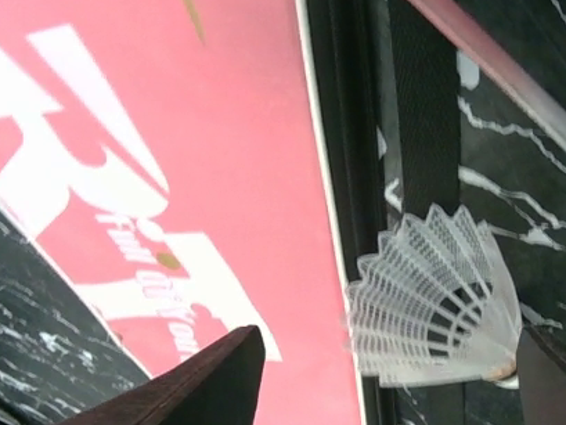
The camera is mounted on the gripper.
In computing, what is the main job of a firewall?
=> A firewall monitors network traffic and blocks connections that aren't allowed.
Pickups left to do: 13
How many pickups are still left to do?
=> There are 13 pickups left to do.
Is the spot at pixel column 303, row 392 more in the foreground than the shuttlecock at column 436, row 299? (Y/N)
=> N.
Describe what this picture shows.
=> A white shuttlecock lies on a black strap beside a flat pink item with white lettering, on a dark surface with white marble-like veins.
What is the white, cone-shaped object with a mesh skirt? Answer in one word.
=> Shuttlecock
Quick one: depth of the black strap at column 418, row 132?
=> Approx. 188 mm.
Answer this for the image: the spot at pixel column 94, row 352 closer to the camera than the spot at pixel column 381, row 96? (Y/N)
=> N.
